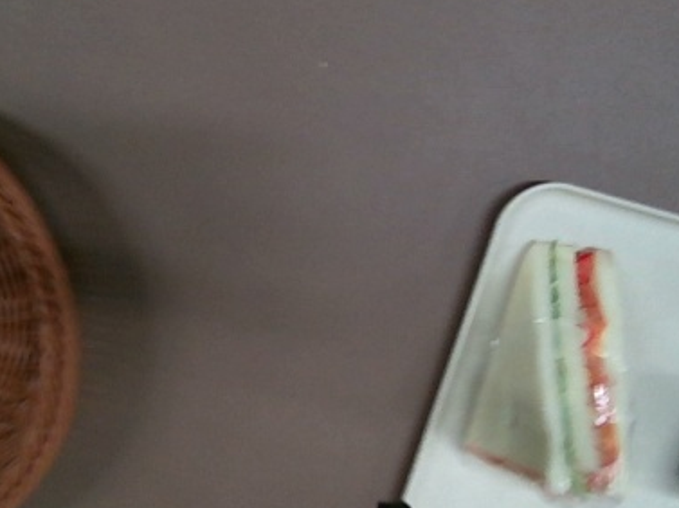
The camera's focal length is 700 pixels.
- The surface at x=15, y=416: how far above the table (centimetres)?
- 2.3 centimetres
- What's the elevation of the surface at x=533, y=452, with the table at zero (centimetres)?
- 8.0 centimetres
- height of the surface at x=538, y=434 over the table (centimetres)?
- 7.9 centimetres
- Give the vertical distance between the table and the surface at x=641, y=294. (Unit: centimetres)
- 0.0 centimetres
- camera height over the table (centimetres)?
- 42.0 centimetres
